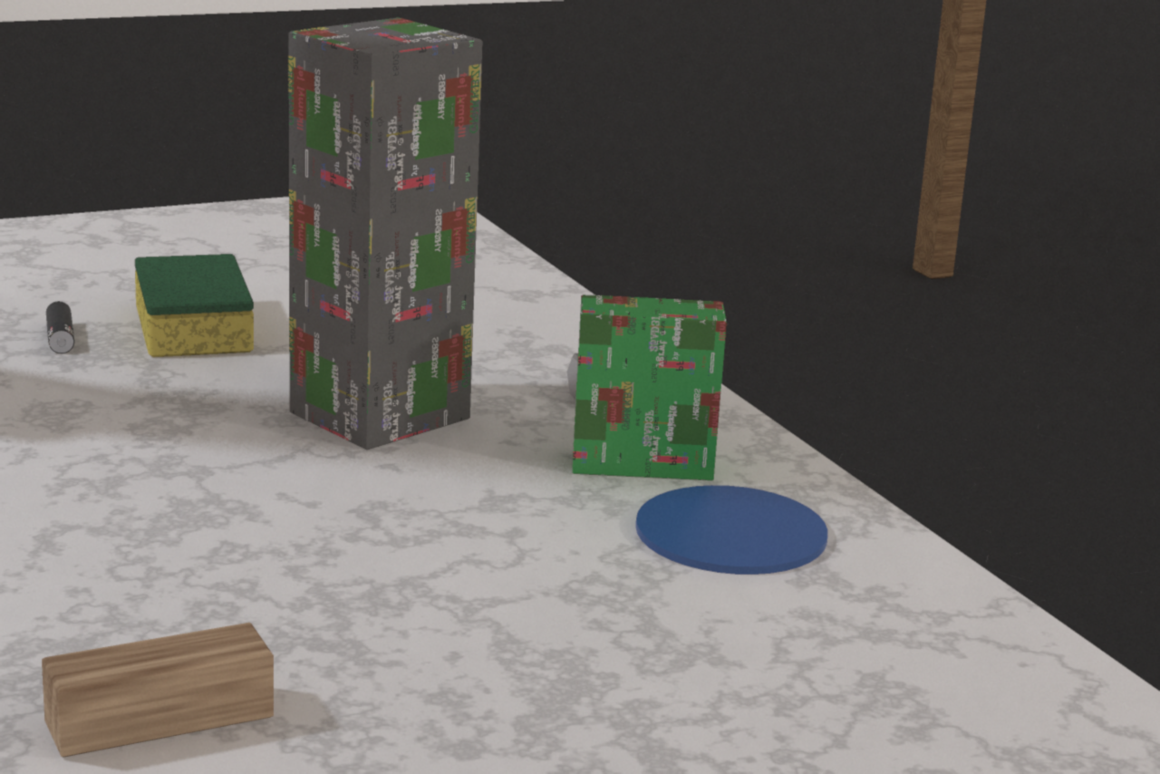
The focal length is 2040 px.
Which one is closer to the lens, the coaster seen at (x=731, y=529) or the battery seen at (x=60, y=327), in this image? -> The coaster
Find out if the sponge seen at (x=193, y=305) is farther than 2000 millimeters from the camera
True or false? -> False
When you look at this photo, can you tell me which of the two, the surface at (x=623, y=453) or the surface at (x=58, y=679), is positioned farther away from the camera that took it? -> The surface at (x=623, y=453)
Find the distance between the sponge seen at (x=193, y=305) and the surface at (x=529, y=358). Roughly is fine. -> 191 millimeters
